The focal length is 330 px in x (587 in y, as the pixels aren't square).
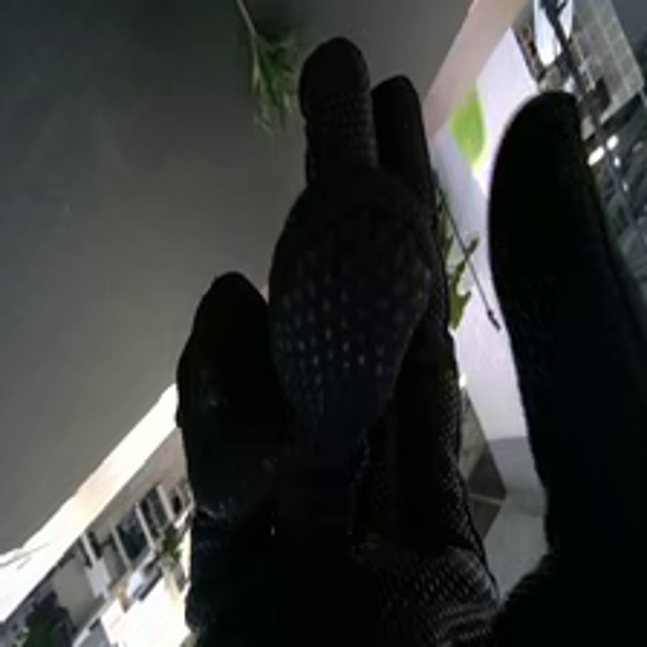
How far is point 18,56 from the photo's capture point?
0.272ft

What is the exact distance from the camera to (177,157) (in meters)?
0.14

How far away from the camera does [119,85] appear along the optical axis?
0.10 metres

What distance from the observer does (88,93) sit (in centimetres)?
10.0

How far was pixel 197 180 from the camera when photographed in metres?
0.16

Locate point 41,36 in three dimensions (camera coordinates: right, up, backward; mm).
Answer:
(-73, 41, -83)

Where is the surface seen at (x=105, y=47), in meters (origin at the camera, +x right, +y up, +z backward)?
(-0.065, 0.045, -0.095)

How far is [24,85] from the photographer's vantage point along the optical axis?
0.09 metres

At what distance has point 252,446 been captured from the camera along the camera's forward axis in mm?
74

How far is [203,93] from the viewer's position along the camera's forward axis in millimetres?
131
